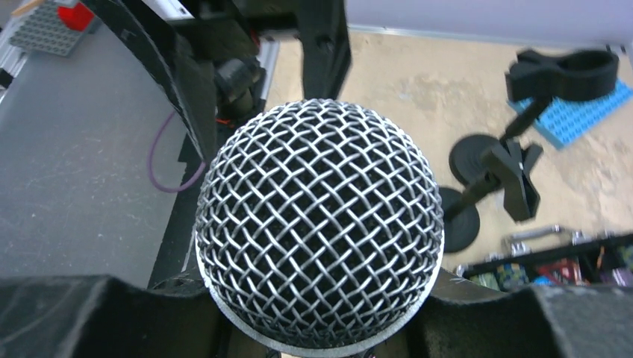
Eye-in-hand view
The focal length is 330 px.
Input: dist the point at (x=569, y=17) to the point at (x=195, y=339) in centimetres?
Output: roughly 86.8 cm
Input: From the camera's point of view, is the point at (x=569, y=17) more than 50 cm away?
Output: yes
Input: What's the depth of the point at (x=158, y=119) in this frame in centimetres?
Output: roughly 59.4 cm
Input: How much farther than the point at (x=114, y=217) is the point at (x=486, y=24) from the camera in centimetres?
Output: roughly 16.4 cm
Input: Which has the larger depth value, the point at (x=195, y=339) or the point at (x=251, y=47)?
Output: the point at (x=251, y=47)
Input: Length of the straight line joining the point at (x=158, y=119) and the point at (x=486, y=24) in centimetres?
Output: roughly 69.5 cm
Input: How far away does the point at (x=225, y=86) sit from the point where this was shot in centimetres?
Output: roughly 47.2 cm
